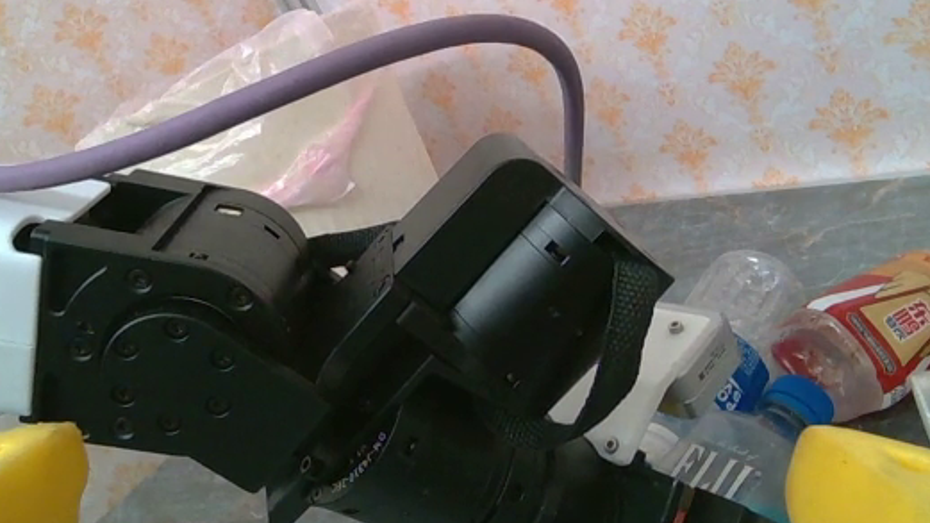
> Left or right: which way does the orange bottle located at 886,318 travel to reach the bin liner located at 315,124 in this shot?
Left.
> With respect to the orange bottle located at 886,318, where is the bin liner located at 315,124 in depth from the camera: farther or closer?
Farther.
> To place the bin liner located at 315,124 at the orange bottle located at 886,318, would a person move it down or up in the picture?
Down.
